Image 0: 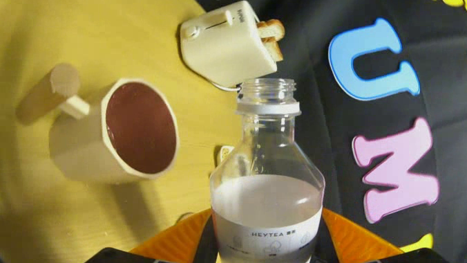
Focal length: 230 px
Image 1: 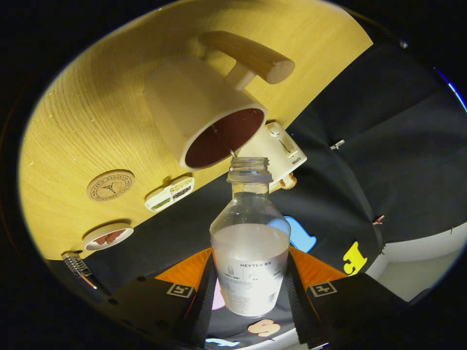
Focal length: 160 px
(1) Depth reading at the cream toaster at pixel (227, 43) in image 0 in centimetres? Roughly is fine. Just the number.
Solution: 39
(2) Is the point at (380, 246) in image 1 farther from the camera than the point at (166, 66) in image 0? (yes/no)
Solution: yes
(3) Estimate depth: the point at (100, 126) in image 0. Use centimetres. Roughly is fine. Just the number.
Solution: 11
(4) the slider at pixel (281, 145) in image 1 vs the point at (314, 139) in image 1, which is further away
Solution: point at (314, 139) in image 1
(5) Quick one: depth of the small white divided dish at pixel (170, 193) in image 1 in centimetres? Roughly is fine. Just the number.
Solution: 40
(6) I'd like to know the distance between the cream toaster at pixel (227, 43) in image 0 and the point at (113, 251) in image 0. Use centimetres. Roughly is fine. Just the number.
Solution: 40
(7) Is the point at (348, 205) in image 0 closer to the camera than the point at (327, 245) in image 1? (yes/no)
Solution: yes
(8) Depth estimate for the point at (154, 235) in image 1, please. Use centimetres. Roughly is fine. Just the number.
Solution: 59
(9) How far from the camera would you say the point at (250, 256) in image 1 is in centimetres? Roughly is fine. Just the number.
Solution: 9
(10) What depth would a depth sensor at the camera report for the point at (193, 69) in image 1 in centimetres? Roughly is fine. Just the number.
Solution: 9
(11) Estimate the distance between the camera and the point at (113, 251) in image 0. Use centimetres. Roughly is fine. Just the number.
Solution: 8
